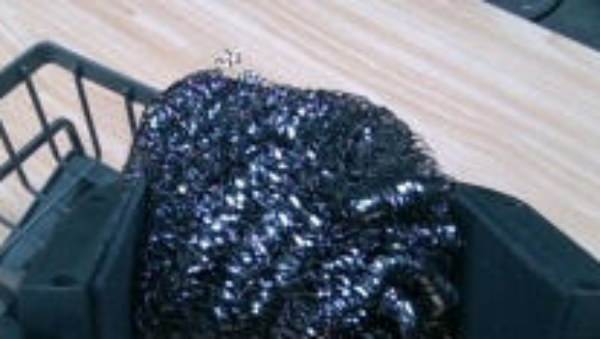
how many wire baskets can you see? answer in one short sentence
there is one wire basket.
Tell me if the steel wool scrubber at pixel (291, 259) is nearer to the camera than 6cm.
Nope.
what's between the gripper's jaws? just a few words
a shiny, curly metal scrubber
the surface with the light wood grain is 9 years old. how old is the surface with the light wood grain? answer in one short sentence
it is 9 years old.
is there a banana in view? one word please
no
